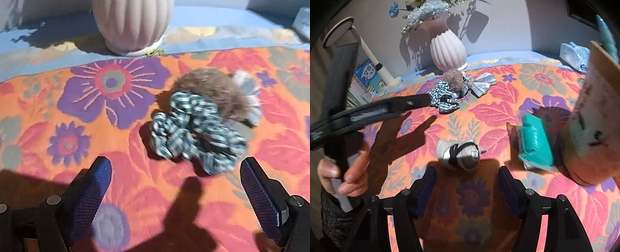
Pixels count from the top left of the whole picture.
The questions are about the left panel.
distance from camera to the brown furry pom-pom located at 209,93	145 millimetres.
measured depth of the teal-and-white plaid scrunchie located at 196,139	151 millimetres.
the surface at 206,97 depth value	147 millimetres.
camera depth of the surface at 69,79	197 millimetres.
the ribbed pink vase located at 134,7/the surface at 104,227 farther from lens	The ribbed pink vase located at 134,7.
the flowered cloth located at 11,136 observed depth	159 millimetres.
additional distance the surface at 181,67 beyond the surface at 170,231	82 millimetres.
